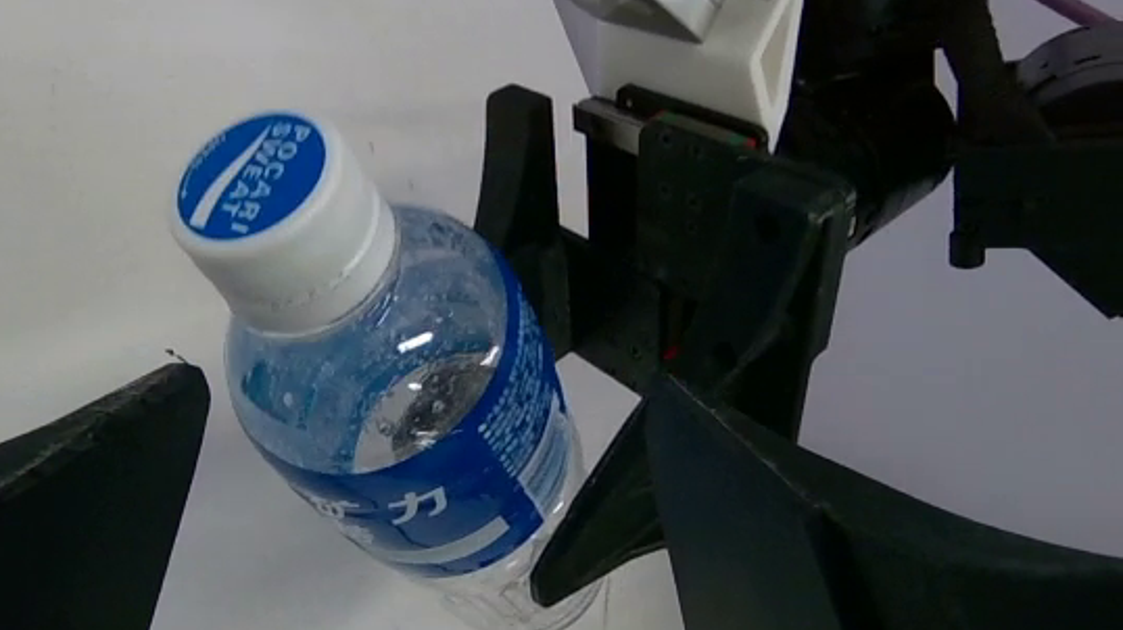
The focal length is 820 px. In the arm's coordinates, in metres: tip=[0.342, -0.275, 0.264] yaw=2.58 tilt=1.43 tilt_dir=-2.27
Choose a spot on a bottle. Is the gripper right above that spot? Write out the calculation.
Bottle: pixel (391, 418)
Going straight down, the gripper lands at: (421, 391)
Offset right in the picture ≈ -0.003 m
Offset up in the picture ≈ -0.005 m
Picture right, in the arm's axes = (cos(yaw), sin(yaw)) = (cos(2.58), sin(2.58)) = (-0.846, 0.533)
Picture up, in the arm's axes = (-sin(yaw), cos(yaw)) = (-0.533, -0.846)
Move = offset right · picture right + offset up · picture up = -0.003 · (-0.846, 0.533) + (-0.005) · (-0.533, -0.846) = (0.005, 0.003) m
Goal = tip + move = (0.342, -0.275) + (0.005, 0.003) = (0.347, -0.272) m
Length of the move = √(0.005² + 0.003²) = 0.006 m
Lined up (within 0.02 m)? 0.006 < 0.02, so yes
